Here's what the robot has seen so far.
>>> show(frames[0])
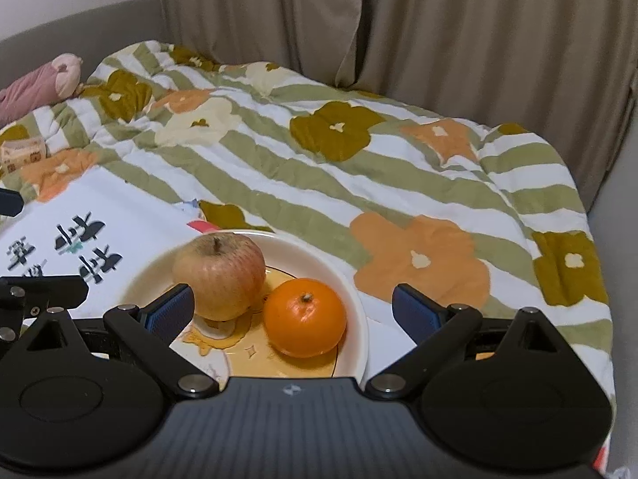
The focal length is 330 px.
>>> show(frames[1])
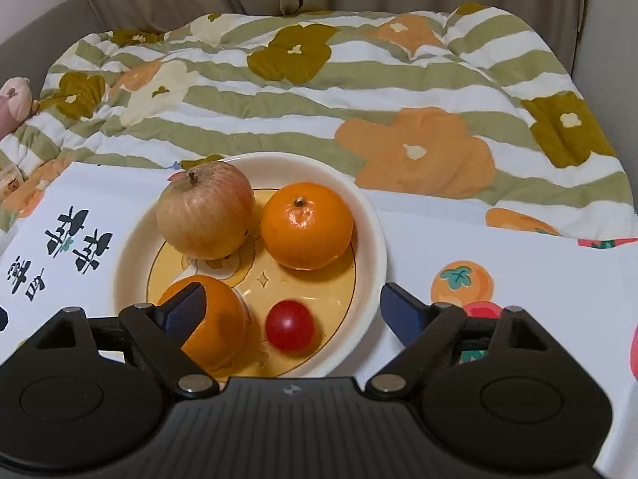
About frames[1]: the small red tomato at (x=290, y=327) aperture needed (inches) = 1.2
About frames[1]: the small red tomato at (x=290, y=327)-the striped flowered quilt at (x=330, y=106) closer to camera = small red tomato
